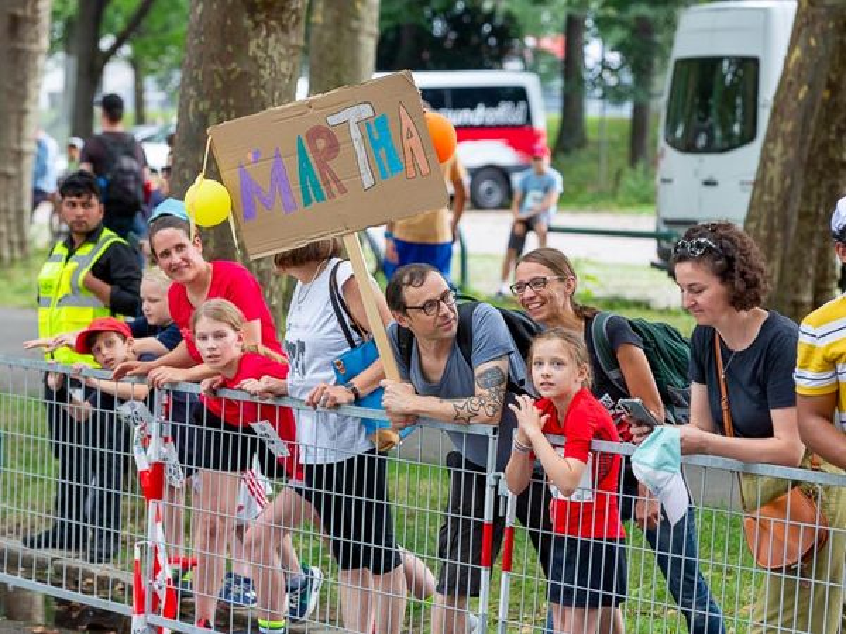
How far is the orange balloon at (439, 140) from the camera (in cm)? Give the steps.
Edge pixels: (427, 109), (445, 163)
Actual span ≈ 28.5 cm
Span in pixels = √((445 - 427)² + (163 - 109)²) = 57 px
Focal length ≈ 2870 px
Depth = focal length × actual span / span in pixels = 2870 × 28.5 / 57 = 1435.0 cm
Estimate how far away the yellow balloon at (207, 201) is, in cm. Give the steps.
Edge pixels: (202, 175), (202, 227)
Actual span ≈ 19.4 cm
Span in pixels = 227 - 175 = 52 px
Depth = focal length × actual span / span in pixels = 2870 × 19.4 / 52 = 1070.7 cm
